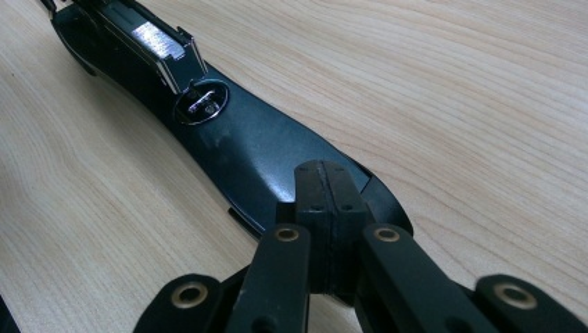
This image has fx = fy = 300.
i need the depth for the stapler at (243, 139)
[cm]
Seen from the camera, the stapler at (243, 139) lies at a depth of 13.4 centimeters.
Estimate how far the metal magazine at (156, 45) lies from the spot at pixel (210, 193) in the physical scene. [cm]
The Euclidean distance from the spot at pixel (210, 193) to the metal magazine at (156, 45) measures 6.6 centimeters.
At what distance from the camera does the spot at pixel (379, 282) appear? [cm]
The spot at pixel (379, 282) is at a depth of 5.8 centimeters.
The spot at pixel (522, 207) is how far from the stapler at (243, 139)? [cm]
The straight-line distance between the stapler at (243, 139) and the spot at pixel (522, 207) is 12.0 centimeters.
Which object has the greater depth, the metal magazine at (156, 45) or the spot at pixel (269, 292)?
In terms of distance to the camera, between the metal magazine at (156, 45) and the spot at pixel (269, 292) the larger belongs to the metal magazine at (156, 45).
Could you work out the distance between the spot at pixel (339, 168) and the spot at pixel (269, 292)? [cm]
Taking depth into account, the spot at pixel (339, 168) and the spot at pixel (269, 292) are 4.9 centimeters apart.
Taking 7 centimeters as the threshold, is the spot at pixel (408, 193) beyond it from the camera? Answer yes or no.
yes
